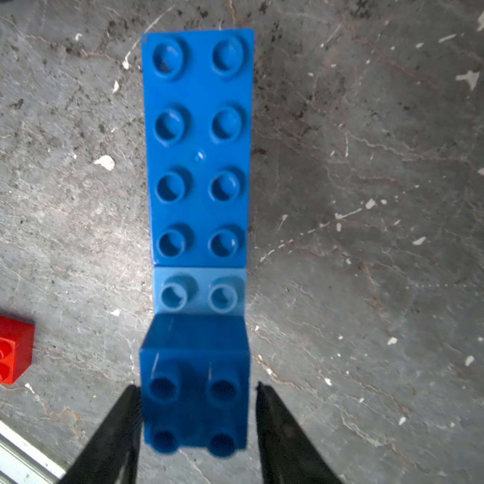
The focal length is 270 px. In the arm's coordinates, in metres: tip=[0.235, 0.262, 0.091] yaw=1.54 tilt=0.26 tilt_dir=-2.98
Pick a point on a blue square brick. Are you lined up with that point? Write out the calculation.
Blue square brick: pixel (193, 402)
Spot straight below the gripper: (204, 397)
Gap right in the image ≈ -0.002 m
Gap up in the image ≈ 0.009 m
Image right, in the arm's axes = (cos(yaw), sin(yaw)) = (cos(1.54), sin(1.54)) = (0.031, 1.000)
Image up, in the arm's axes = (-sin(yaw), cos(yaw)) = (-1.000, 0.031)
Move = gap right × image right + gap up × image up = -0.002 × (0.031, 1.000) + 0.009 × (-1.000, 0.031) = (-0.009, -0.002) m
New position = tip + move = (0.235, 0.262) + (-0.009, -0.002) = (0.226, 0.260) m
Length of the move = √((-0.009)² + (-0.002)²) = 0.009 m
Lined up (within 0.02 m)? 0.009 < 0.02, so yes
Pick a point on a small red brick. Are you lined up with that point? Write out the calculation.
Small red brick: pixel (0, 349)
Spot straight below the gripper: (204, 397)
Gap right in the image ≈ -0.128 m
Gap up in the image ≈ -0.026 m (measured in the arm's xy plane; from this camera angle, the point appears above the landing spot)
Image right, in the arm's axes = (cos(yaw), sin(yaw)) = (cos(1.54), sin(1.54)) = (0.031, 1.000)
Image up, in the arm's axes = (-sin(yaw), cos(yaw)) = (-1.000, 0.031)
Move = gap right × image right + gap up × image up = -0.128 × (0.031, 1.000) + (-0.026) × (-1.000, 0.031) = (0.022, -0.129) m
New position = tip + move = (0.235, 0.262) + (0.022, -0.129) = (0.257, 0.133) m
Length of the move = √(0.022² + (-0.129)²) = 0.131 m
Lined up (within 0.02 m)? 0.131 ≥ 0.02, so no
